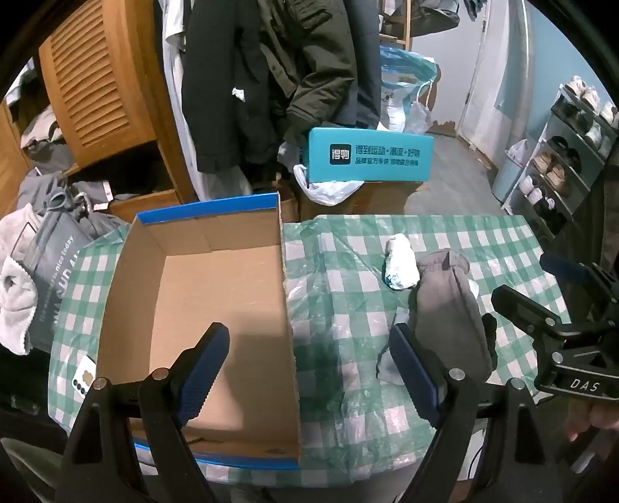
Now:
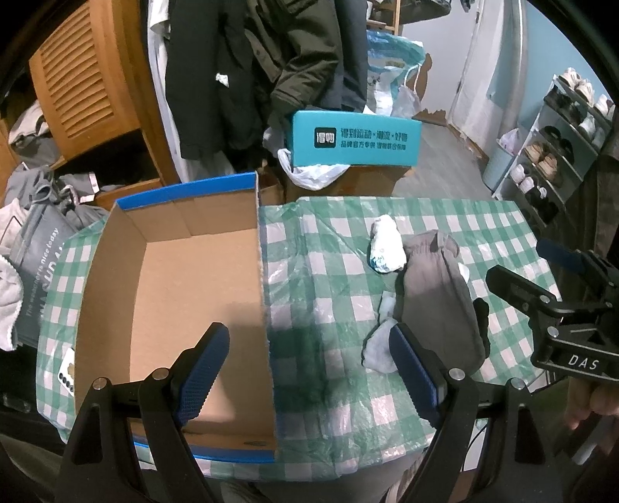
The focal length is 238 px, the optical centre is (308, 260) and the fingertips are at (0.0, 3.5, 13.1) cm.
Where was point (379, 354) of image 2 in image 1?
[394, 368]
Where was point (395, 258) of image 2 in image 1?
[409, 276]
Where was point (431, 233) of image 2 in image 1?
[443, 251]
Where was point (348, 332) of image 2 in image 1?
[364, 347]
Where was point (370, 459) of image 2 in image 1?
[382, 466]
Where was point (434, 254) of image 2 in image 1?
[446, 272]
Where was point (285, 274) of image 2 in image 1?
[304, 290]
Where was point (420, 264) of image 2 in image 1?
[433, 281]
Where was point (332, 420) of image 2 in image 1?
[347, 429]
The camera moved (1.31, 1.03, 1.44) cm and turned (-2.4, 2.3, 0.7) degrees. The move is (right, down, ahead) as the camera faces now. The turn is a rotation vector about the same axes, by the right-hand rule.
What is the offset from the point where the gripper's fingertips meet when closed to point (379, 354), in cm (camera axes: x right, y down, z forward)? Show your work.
Same point in image 1: (394, 368)
Lens distortion: too large to triangulate
Depth by eye ≈ 25.7 cm
Right of the camera ≈ 8.5 cm
Down from the camera ≈ 11.2 cm
From the fingertips = (right, down, depth) - fingertips = (8.5, 11.2, 25.7) - (0.0, 3.5, 13.1) = (8.5, 7.7, 12.6) cm
Is that point where the fingertips would close? no
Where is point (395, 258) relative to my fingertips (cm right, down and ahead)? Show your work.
Same point in image 1: (409, 276)
Lens distortion: small
Without the rotation = (409, 276) rotated by (2.4, -2.3, -0.7) degrees = (398, 265)
Shift in y = 265 - 258 = 7 px, too small to triangulate
Depth by eye ≈ 32.2 cm
Right of the camera ≈ 12.4 cm
Down from the camera ≈ -0.3 cm
From the fingertips = (right, down, depth) - fingertips = (12.4, -0.3, 32.2) - (0.0, 3.5, 13.1) = (12.4, -3.8, 19.1) cm
Is that point where the fingertips would close? no
